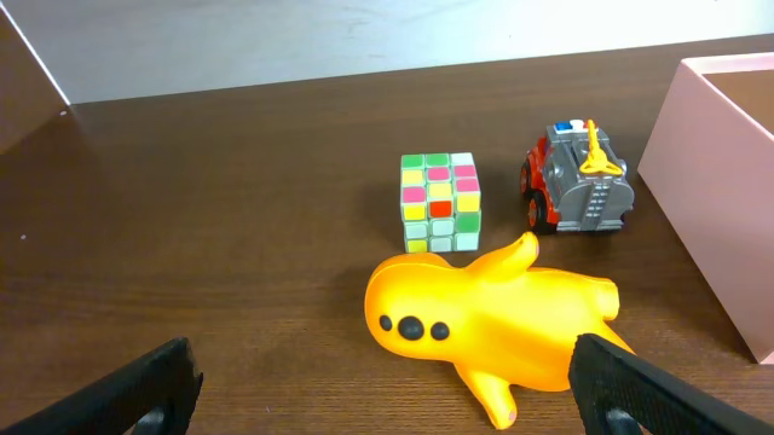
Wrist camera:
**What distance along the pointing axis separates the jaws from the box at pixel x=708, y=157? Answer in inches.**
Looks like 7.1 inches.

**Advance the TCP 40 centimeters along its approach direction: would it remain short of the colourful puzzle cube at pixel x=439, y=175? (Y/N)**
N.

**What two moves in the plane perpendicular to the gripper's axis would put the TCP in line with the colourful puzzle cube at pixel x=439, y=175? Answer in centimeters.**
The gripper should go 3.8 centimeters to the right and 2.7 centimeters down.

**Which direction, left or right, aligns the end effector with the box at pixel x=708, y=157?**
Pretty sure it's right.

